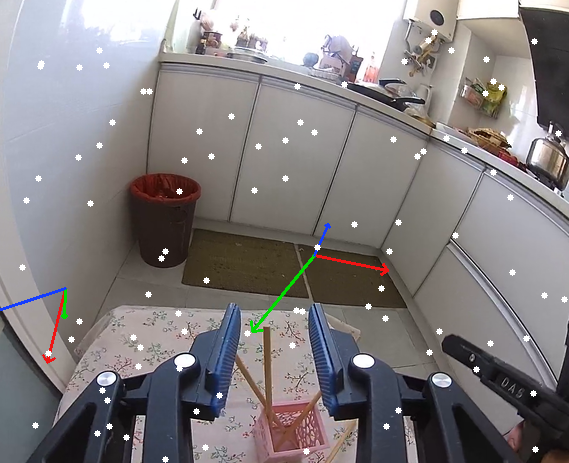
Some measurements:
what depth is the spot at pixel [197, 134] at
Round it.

38in.

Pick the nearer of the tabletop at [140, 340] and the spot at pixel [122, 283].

The tabletop at [140, 340].

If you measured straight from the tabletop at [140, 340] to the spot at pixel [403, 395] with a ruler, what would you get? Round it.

19in.

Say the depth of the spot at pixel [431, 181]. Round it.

41in.

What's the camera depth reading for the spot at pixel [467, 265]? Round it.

31in.

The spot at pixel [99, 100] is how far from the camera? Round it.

19in.

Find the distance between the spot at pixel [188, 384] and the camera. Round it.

3in.

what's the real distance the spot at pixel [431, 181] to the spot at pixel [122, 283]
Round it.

52in.

